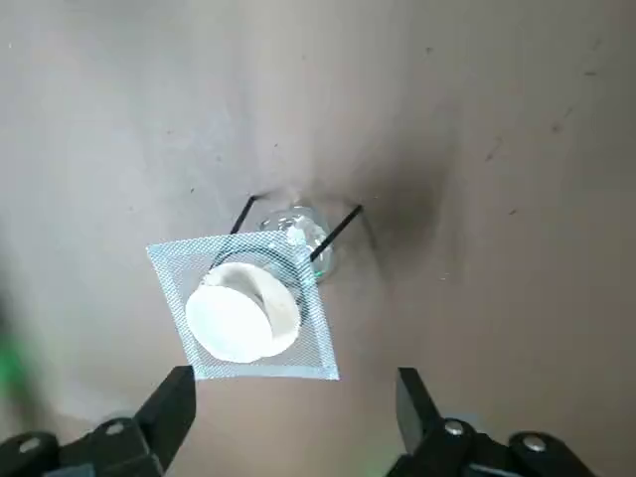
Guess how far the spot at (567, 161) is from the lens. I need it in mm.
Estimated at 313 mm.
Are the camera and the spot at (319, 395) separated by more than 1000 mm? Answer yes or no.
no
please estimate depth for the spot at (168, 219)
I need it in mm.
Close to 433 mm.
How much farther into the scene does the spot at (226, 38) lie than the spot at (88, 453)? I need it in mm.
Just about 249 mm.
What's the depth to the spot at (327, 274)? I need it in mm.
Depth: 412 mm.
the depth at the spot at (586, 236)? I need it in mm.
That's 333 mm.
need distance the spot at (586, 236) to the spot at (327, 274)
I need it in mm.
~242 mm
